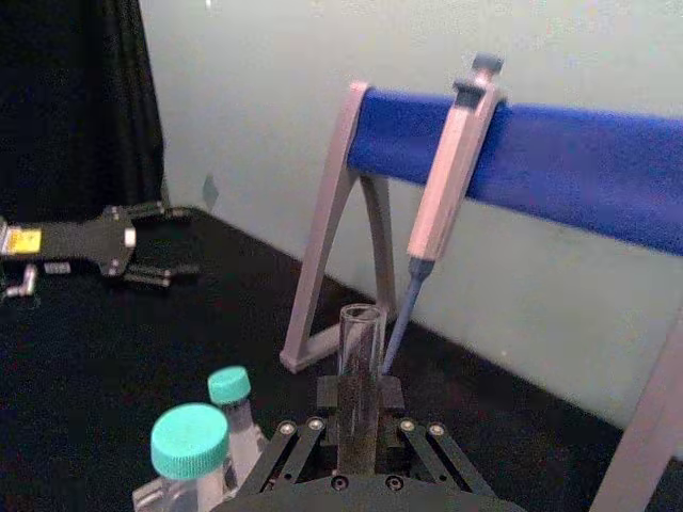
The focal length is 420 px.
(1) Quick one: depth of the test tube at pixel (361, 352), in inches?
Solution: ~6 inches
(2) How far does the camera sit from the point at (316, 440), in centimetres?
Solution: ~13 centimetres
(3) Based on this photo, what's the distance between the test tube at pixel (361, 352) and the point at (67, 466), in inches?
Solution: ~12 inches
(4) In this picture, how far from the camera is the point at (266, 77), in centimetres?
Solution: ~62 centimetres
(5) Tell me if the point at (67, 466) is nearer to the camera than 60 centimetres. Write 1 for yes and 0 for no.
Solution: 1
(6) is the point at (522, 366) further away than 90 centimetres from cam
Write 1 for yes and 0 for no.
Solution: 0
